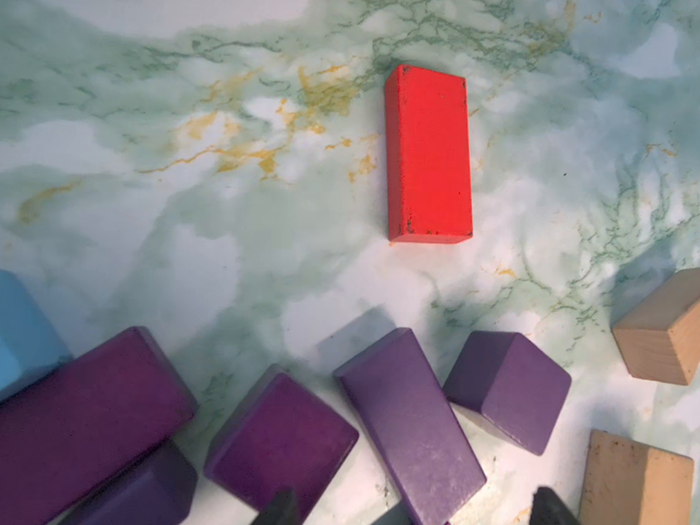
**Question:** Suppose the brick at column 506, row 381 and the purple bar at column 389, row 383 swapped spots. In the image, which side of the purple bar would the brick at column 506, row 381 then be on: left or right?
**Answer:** Left.

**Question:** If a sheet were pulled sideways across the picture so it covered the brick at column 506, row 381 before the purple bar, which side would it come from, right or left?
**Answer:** Right.

